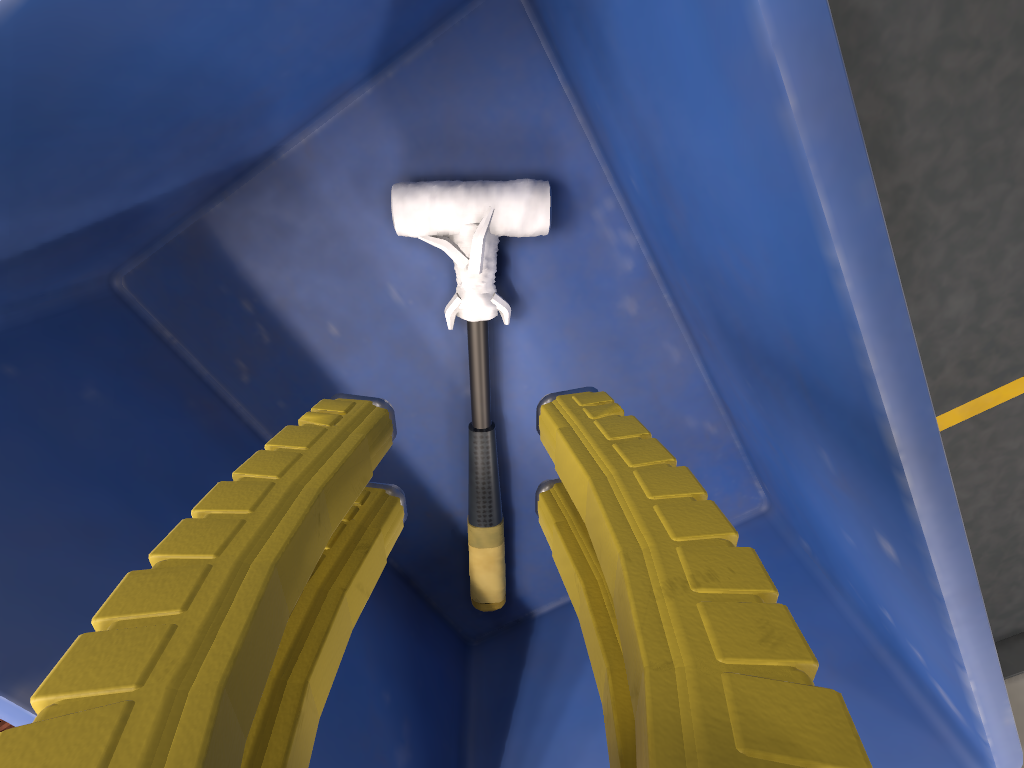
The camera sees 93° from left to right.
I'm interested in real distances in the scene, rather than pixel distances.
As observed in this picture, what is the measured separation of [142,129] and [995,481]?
189.1cm

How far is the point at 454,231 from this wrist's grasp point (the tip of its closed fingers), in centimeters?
14.6

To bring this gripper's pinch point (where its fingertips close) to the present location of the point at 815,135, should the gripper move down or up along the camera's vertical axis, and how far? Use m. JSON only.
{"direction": "up", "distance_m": 0.074}

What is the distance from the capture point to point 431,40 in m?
0.23

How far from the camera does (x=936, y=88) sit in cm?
91.8

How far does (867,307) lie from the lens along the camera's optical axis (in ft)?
0.37

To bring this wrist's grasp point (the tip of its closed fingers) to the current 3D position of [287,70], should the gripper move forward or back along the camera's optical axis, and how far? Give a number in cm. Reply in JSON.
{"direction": "forward", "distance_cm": 3.1}

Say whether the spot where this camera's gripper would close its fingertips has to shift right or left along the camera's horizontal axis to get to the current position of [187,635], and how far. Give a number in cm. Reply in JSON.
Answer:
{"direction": "left", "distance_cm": 3.3}

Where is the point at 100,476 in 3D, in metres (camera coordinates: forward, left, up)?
(0.218, 0.185, -0.042)

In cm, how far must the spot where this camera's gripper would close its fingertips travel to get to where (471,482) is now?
18.1

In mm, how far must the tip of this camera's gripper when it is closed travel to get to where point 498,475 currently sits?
183

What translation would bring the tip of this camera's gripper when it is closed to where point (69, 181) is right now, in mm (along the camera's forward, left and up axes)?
(7, 125, 88)

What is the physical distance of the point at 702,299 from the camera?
0.23 meters

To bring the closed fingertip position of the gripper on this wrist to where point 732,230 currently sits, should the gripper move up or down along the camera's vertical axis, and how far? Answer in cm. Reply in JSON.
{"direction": "up", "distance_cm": 7.3}

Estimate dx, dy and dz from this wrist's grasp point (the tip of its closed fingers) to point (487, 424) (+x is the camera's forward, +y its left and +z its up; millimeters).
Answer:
(159, 3, -1)

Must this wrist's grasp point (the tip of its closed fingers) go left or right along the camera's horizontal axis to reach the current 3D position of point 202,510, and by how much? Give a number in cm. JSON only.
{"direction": "left", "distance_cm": 4.6}

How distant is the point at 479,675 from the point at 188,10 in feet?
1.39

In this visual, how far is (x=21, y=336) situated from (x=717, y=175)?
0.29 metres

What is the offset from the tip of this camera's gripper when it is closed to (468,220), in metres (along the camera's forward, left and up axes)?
(0.099, 0.009, 0.107)

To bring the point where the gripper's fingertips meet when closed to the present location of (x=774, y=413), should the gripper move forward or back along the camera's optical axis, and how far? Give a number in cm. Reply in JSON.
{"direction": "forward", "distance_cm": 7.6}
